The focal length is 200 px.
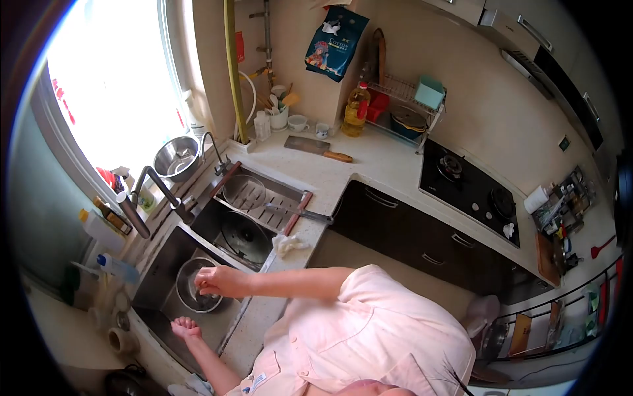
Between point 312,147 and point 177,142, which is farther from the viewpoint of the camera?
point 312,147

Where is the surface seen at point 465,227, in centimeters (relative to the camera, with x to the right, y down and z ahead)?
(69.5, 12.0, 78.5)

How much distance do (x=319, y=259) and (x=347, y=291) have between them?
1.101m

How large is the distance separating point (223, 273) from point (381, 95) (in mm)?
1018

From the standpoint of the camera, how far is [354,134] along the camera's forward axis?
0.997 meters

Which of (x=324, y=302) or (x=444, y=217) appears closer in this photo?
(x=324, y=302)

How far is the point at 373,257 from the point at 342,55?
4.146ft

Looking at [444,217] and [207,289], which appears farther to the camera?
[444,217]

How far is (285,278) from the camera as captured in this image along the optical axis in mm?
353

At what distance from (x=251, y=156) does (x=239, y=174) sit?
0.308 ft

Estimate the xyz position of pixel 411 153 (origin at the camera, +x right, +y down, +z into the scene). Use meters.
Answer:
(0.478, -0.253, 0.969)

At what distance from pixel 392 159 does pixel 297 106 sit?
0.560m

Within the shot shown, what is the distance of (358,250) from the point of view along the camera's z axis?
1404 mm

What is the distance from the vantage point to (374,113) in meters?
0.948

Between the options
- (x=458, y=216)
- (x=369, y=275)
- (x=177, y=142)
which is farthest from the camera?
(x=458, y=216)

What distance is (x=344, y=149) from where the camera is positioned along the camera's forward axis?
0.921m

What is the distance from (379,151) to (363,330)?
2.831 ft

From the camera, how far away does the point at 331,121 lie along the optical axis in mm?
909

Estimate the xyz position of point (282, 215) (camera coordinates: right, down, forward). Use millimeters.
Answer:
(-150, 52, 789)

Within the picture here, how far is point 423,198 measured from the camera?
2.700 ft

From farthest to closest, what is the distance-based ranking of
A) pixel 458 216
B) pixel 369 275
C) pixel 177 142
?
1. pixel 458 216
2. pixel 177 142
3. pixel 369 275

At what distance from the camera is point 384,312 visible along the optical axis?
217 millimetres

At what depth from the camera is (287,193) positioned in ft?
2.970
